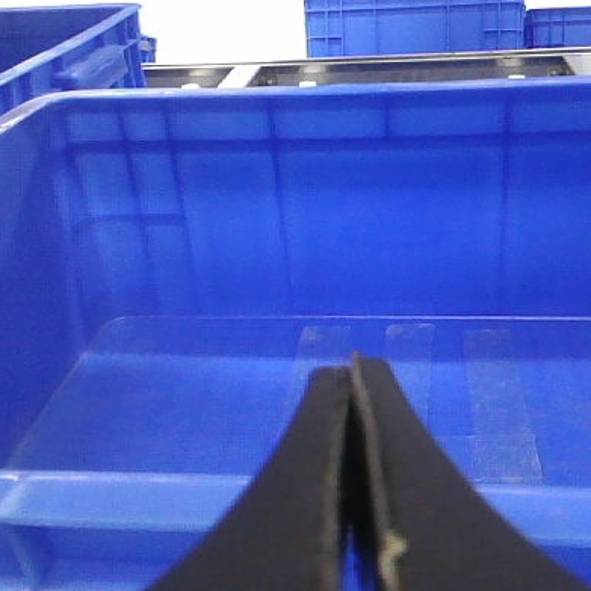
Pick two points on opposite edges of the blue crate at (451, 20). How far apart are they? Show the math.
True size ~ 41.8 cm
Opposite edges: (307, 27), (523, 16)
Size in pixels = sqrt((523 - 307)**2 + (27 - 16)**2) = 216 px
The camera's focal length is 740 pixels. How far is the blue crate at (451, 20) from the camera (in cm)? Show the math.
Depth = focal length * true size / size in pixels = 740 * 41.8 / 216 = 143.2 cm
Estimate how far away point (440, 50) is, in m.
1.461
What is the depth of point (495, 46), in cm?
144.6
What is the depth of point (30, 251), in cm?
42.6
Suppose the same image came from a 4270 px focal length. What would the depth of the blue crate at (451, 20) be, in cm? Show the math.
Depth = focal length * true size / size in pixels = 4270 * 41.8 / 216 = 826.3 cm
